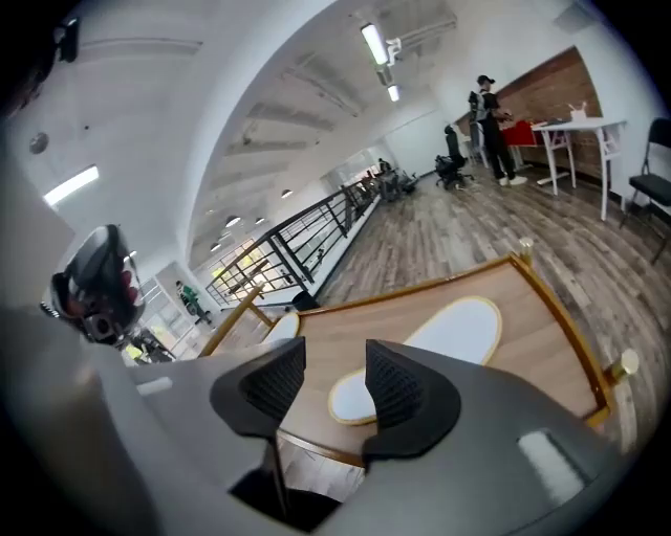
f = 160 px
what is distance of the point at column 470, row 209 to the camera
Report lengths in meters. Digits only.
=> 1.614
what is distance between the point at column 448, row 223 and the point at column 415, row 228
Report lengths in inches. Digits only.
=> 18.1
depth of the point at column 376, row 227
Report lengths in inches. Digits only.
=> 118.9
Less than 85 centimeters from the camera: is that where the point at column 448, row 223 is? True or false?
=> False.
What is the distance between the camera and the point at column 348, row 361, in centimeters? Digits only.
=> 24.4
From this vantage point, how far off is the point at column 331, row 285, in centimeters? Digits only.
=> 205.6
